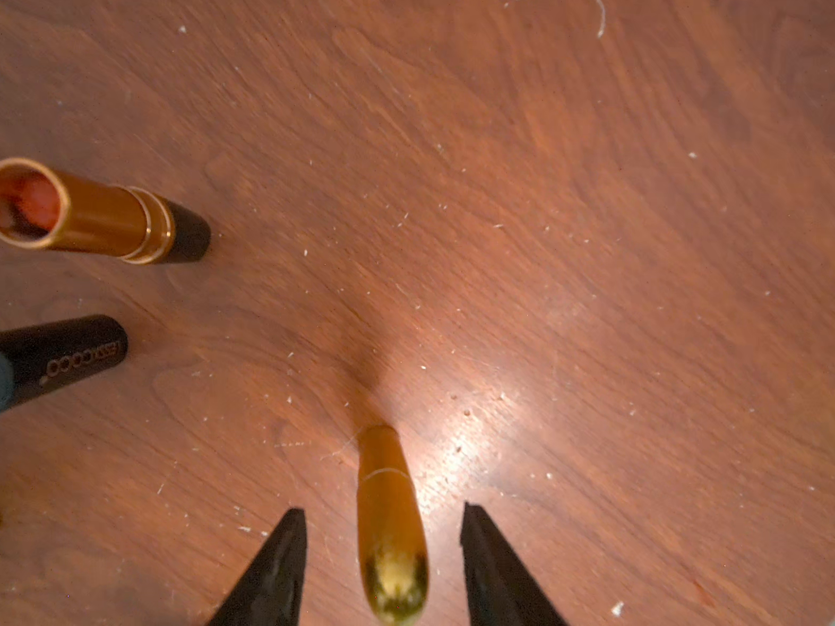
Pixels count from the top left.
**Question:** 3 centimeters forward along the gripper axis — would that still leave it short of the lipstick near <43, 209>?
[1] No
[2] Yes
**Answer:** 1

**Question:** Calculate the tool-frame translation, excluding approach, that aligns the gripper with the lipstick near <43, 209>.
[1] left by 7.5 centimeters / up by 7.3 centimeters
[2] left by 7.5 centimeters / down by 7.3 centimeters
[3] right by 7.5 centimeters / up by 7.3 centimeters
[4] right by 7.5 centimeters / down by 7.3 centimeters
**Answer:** 1

